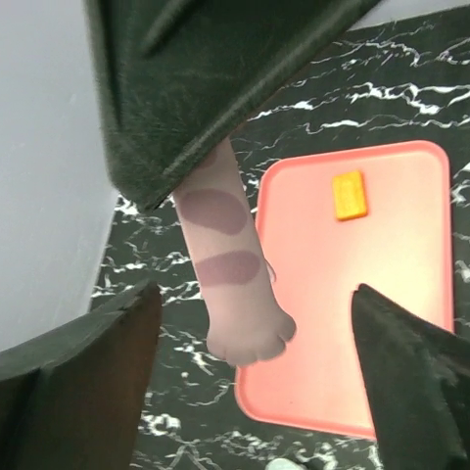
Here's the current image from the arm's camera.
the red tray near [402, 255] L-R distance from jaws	5.9 inches to the right
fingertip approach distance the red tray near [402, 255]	7.3 inches
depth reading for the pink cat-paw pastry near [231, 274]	4.8 inches
